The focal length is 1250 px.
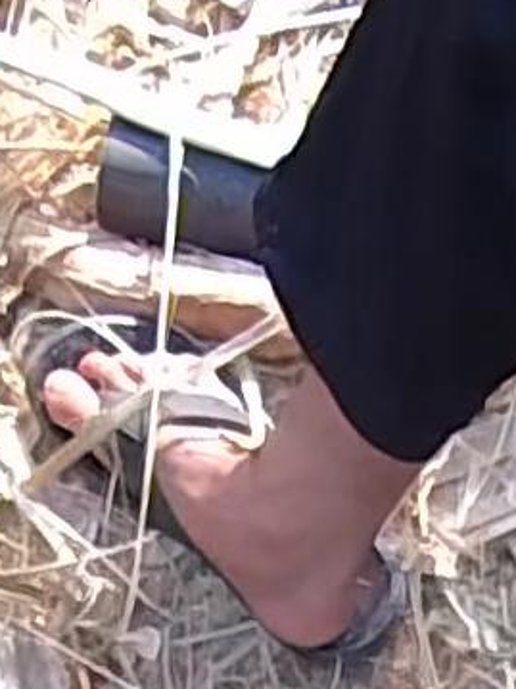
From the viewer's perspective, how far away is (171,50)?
94.2 cm

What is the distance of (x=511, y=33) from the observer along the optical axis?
0.48m

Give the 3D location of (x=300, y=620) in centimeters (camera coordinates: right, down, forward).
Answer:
(2.5, 16.0, 72.3)

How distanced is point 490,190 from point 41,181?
0.47 meters

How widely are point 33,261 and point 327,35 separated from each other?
0.939ft

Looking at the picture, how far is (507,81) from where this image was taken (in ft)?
1.60

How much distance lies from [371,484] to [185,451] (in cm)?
13.3

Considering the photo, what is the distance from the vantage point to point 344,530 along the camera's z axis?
2.197ft

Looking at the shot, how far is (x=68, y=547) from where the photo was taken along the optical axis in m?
0.76

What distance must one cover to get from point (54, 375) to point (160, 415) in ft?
0.29

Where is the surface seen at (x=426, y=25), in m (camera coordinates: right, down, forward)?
(0.069, -0.130, 0.509)

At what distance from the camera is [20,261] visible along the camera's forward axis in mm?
849

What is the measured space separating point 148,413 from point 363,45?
0.913ft

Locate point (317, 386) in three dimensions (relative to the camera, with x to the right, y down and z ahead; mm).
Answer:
(30, 21, 627)

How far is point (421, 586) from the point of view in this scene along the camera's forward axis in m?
0.77

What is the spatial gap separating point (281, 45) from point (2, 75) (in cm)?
20.5

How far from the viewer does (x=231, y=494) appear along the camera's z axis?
2.278 feet

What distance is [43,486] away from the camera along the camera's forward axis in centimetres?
79.0
